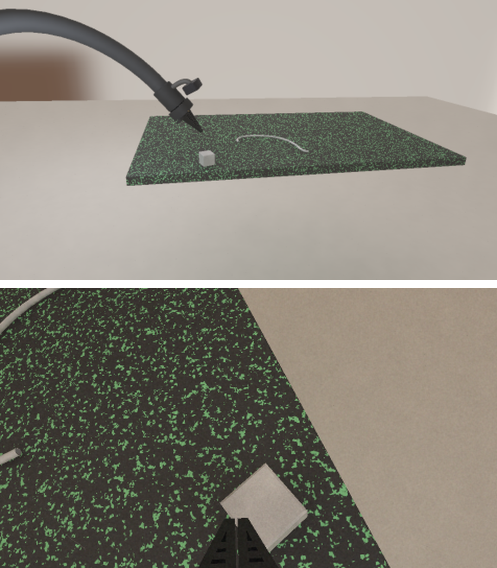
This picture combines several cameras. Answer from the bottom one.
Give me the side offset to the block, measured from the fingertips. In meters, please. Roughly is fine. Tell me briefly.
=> 0.02 m right, approximately.
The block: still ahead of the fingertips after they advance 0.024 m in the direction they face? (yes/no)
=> Yes
